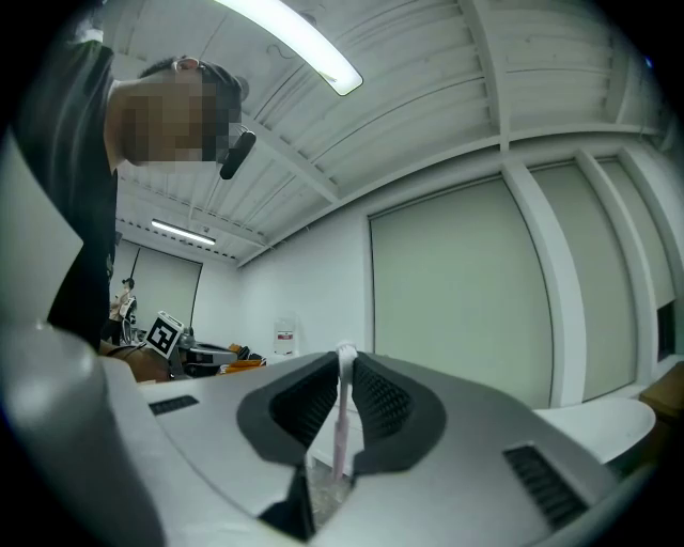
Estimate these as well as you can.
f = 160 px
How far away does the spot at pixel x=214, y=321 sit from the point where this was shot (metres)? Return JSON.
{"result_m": 3.340}
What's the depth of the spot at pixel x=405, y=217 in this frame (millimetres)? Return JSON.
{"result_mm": 1661}
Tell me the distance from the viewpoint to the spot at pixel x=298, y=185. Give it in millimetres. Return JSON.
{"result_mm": 1836}
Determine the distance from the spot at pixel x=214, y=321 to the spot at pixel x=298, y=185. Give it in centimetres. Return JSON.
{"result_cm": 387.4}
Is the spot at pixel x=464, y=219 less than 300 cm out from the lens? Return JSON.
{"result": true}
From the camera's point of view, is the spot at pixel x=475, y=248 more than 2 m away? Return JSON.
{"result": false}
